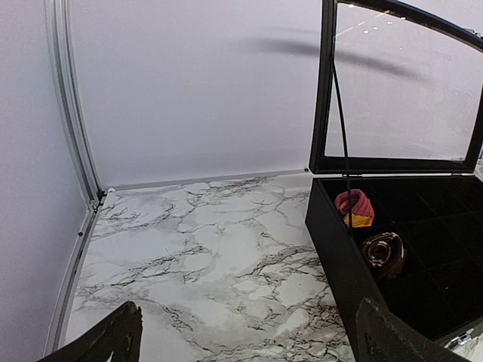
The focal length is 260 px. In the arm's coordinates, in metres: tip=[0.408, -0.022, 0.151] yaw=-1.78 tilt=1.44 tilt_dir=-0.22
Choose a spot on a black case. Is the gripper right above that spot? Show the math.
Black case: pixel (426, 214)
Going straight down, the gripper lands: below the picture
Error right in the picture ~ 0.261 m
Error up in the picture ~ 0.184 m
Picture right, in the arm's axes = (cos(yaw), sin(yaw)) = (cos(-1.78), sin(-1.78)) = (-0.208, -0.978)
Picture up, in the arm's axes = (-sin(yaw), cos(yaw)) = (0.978, -0.208)
Move = error right * picture right + error up * picture up = 0.261 * (-0.208, -0.978) + 0.184 * (0.978, -0.208) = (0.126, -0.294) m
Target = tip + move = (0.408, -0.022) + (0.126, -0.294) = (0.534, -0.316) m
Distance to move = sqrt(0.126**2 + (-0.294)**2) = 0.320 m
Lined up (within 0.02 m)? 0.320 >= 0.02, so no
